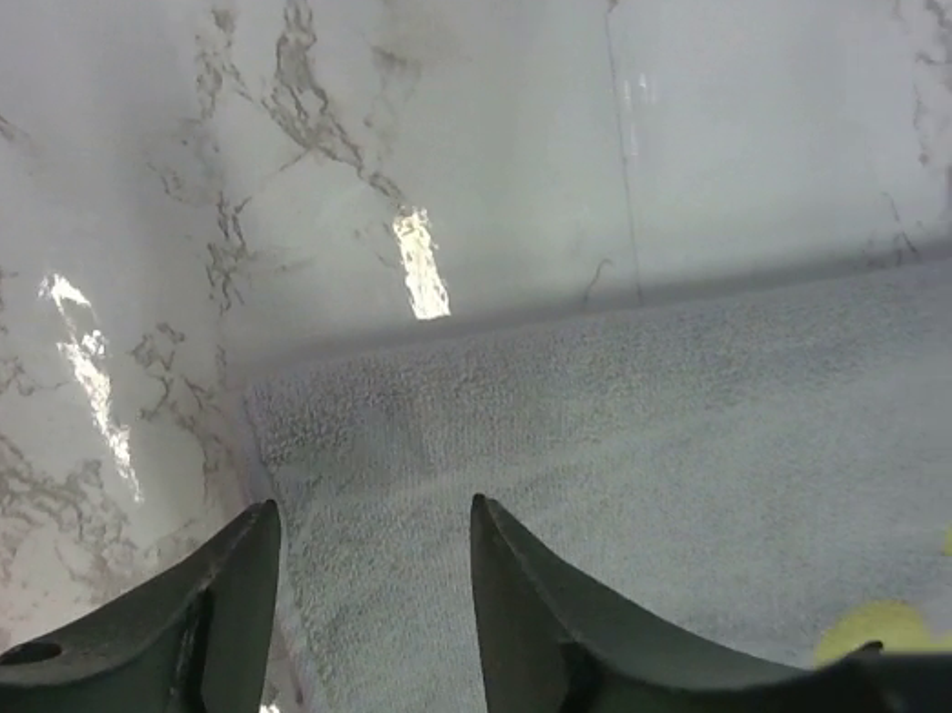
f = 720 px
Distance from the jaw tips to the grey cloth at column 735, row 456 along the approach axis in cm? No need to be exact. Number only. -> 4
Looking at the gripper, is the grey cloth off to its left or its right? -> right
